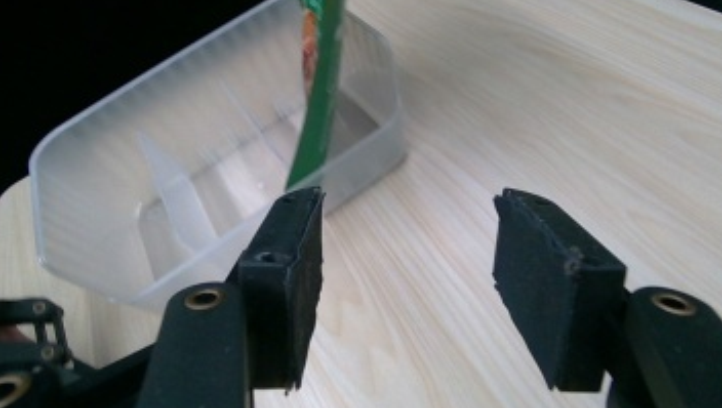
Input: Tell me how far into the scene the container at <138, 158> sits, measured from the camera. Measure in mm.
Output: 357 mm
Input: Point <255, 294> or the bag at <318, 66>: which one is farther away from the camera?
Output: the bag at <318, 66>
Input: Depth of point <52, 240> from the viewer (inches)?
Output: 10.4 in
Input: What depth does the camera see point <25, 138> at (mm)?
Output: 904 mm
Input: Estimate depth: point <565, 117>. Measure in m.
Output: 0.314 m
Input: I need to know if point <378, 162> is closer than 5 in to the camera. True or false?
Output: false
